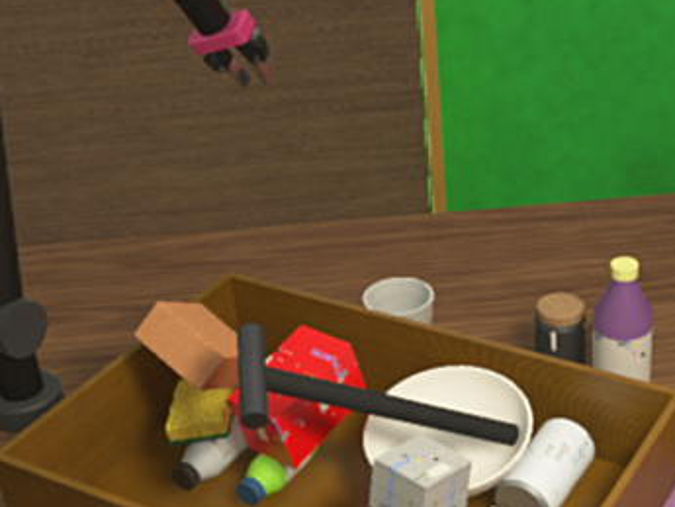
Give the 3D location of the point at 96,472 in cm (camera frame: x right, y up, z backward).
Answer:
(-27.1, -24.9, -145.5)

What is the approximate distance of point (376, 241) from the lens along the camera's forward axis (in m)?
1.881

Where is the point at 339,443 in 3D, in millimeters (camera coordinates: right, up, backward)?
(2, -221, -1470)

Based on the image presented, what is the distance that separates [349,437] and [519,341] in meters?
0.281

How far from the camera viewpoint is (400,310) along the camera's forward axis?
158.4cm

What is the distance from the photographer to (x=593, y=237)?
183.1cm

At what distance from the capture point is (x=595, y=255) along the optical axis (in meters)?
1.787

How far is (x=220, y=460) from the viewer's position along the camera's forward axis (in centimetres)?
142.0

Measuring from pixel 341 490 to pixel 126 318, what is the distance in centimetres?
49.8

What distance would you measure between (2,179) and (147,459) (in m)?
0.353

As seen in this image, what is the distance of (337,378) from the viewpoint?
136.9 cm

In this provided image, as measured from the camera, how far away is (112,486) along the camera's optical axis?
4.743 feet

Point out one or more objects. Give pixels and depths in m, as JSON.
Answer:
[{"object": "can", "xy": [546, 470], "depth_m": 1.293}, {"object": "box", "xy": [419, 484], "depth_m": 1.180}, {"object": "jar", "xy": [560, 327], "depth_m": 1.484}]

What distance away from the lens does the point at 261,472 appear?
1.378 meters
